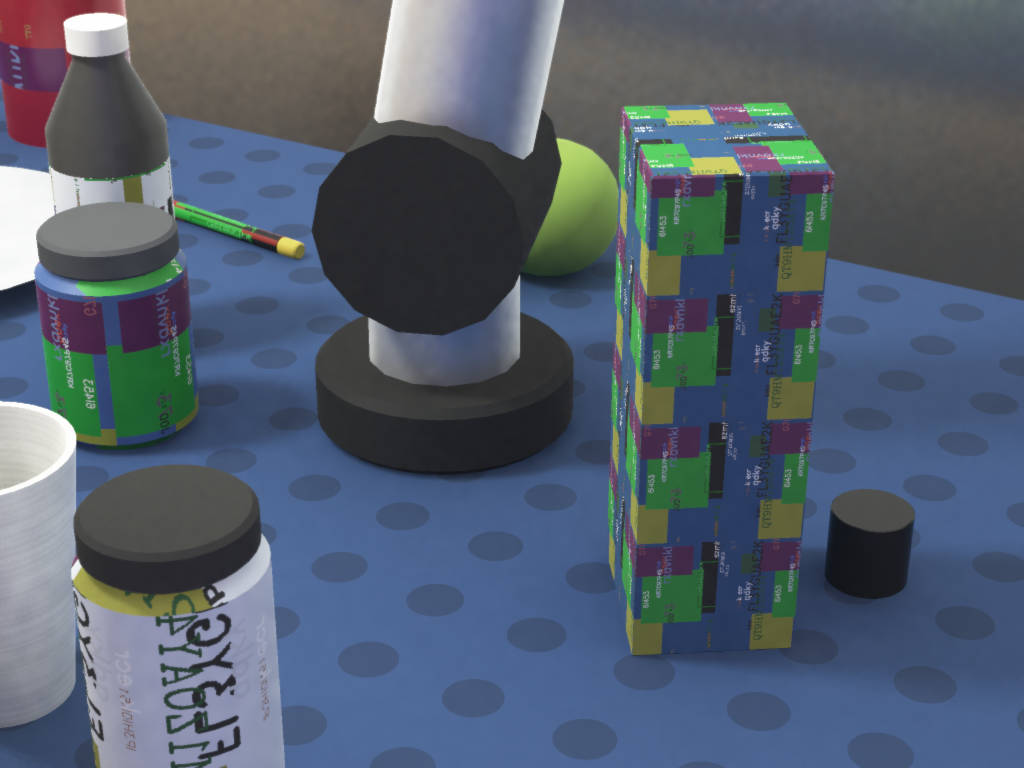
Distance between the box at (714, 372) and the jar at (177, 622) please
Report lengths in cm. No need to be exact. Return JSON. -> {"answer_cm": 22}
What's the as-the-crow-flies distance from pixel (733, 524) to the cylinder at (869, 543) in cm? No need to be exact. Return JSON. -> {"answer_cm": 8}
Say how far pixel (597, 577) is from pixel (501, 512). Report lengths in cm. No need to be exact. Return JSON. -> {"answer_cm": 7}
